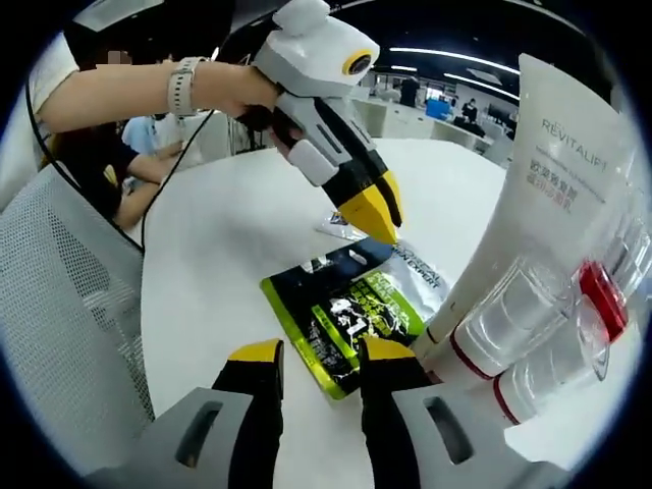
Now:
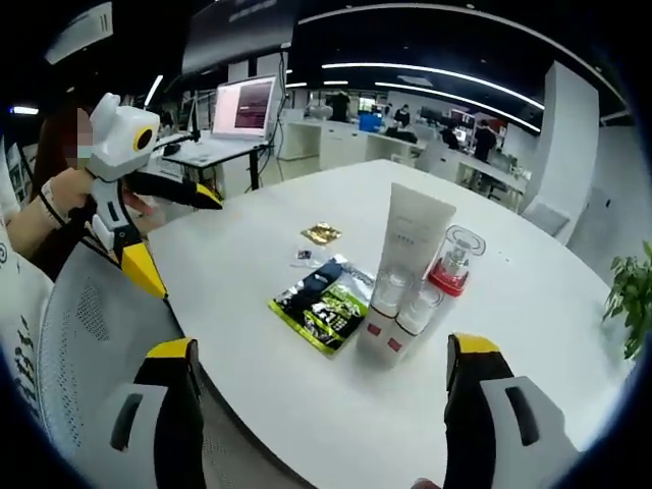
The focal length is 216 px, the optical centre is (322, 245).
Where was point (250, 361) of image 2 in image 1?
[200, 368]
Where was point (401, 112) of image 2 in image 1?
[468, 106]
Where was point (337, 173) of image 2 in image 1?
[400, 143]
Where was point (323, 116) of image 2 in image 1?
[389, 98]
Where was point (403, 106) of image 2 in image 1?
[471, 100]
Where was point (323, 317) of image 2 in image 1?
[344, 324]
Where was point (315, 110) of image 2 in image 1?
[381, 93]
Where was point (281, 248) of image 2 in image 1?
[310, 206]
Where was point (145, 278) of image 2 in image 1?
moved
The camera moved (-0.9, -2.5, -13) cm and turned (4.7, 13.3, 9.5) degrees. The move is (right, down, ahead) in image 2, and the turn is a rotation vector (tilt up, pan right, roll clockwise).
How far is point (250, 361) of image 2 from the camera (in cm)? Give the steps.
Match in image 1: (200, 368)
Lens distortion: too large to triangulate
Depth by eye ≈ 21.8 cm
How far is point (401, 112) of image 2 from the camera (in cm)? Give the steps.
Match in image 1: (468, 106)
Lens distortion: too large to triangulate
Depth by eye ≈ 452.8 cm
